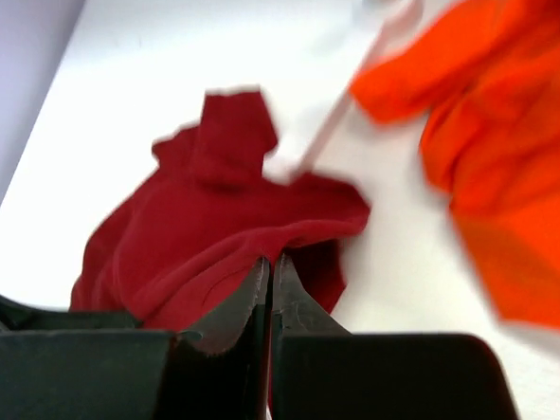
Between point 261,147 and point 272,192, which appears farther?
point 261,147

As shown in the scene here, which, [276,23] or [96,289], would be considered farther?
[276,23]

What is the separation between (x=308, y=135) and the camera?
1.030 feet

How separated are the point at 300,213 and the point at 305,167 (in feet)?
0.151

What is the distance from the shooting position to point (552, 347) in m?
0.211

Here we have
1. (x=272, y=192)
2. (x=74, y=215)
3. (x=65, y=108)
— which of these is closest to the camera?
(x=272, y=192)

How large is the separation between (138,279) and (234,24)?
31.0cm

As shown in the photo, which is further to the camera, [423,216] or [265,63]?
[265,63]

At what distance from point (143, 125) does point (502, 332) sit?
1.376 ft

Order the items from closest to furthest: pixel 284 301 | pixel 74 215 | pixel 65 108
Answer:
1. pixel 284 301
2. pixel 74 215
3. pixel 65 108

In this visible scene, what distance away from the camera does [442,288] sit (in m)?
0.248

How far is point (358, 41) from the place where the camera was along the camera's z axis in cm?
31.9

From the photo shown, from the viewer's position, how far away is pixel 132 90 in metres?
0.491

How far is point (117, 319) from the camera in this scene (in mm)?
297

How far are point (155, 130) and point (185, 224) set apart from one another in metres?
0.184

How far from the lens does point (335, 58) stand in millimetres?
326

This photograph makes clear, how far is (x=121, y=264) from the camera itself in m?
0.307

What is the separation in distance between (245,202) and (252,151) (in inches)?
2.06

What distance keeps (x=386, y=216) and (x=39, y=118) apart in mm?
563

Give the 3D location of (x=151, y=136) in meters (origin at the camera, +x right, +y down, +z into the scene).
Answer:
(-0.151, -0.086, 0.442)

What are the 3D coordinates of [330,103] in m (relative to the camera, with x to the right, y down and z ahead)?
(0.042, -0.089, 0.314)

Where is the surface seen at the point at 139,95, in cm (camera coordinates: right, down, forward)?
(-17.8, -14.5, 48.0)

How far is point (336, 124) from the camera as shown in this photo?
0.324 m
